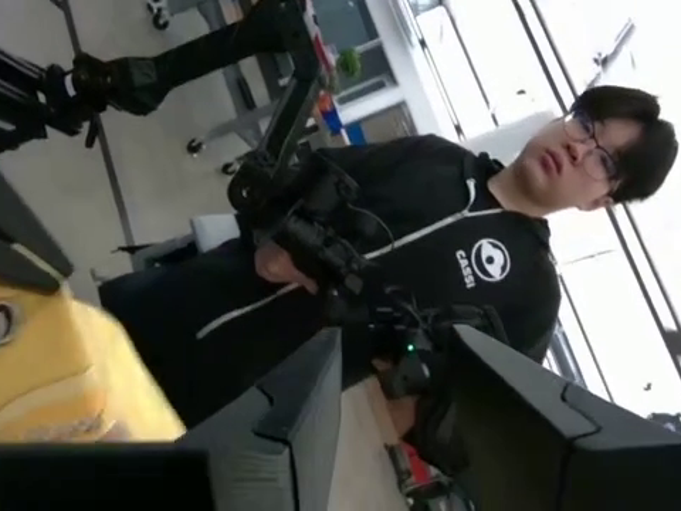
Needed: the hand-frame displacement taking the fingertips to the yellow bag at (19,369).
My fingers reach the yellow bag once I move 0.097 m left, 0.013 m down and 0.006 m forward.
